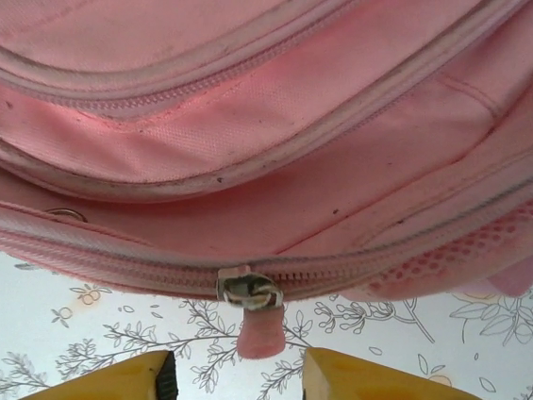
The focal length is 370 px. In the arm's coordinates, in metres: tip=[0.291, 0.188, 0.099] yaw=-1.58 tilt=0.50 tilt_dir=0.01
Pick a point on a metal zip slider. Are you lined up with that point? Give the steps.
Metal zip slider: at (244, 288)
Going straight down, the gripper lands at: (237, 310)
Offset right in the picture ≈ 0.002 m
Offset up in the picture ≈ 0.019 m
Picture right, in the arm's axes = (cos(yaw), sin(yaw)) = (cos(-1.58), sin(-1.58)) = (-0.009, -1.000)
Picture up, in the arm's axes = (-sin(yaw), cos(yaw)) = (1.000, -0.009)
Move = offset right × picture right + offset up × picture up = 0.002 × (-0.009, -1.000) + 0.019 × (1.000, -0.009) = (0.019, -0.002) m
New position = tip + move = (0.291, 0.188) + (0.019, -0.002) = (0.310, 0.186) m
Distance to move = √(0.019² + (-0.002)²) = 0.019 m
Lined up (within 0.02 m)? 0.019 < 0.02, so yes
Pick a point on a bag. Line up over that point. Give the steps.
Bag: at (248, 155)
Going straight down, the gripper lands at: (237, 310)
Offset right in the picture ≈ 0.004 m
Offset up in the picture ≈ 0.062 m
Picture right, in the arm's axes = (cos(yaw), sin(yaw)) = (cos(-1.58), sin(-1.58)) = (-0.009, -1.000)
Picture up, in the arm's axes = (-sin(yaw), cos(yaw)) = (1.000, -0.009)
Move = offset right × picture right + offset up × picture up = 0.004 × (-0.009, -1.000) + 0.062 × (1.000, -0.009) = (0.062, -0.005) m
New position = tip + move = (0.291, 0.188) + (0.062, -0.005) = (0.353, 0.183) m
Distance to move = √(0.062² + (-0.005)²) = 0.062 m
Already lined up (within 0.02 m)? 0.062 ≥ 0.02, so no
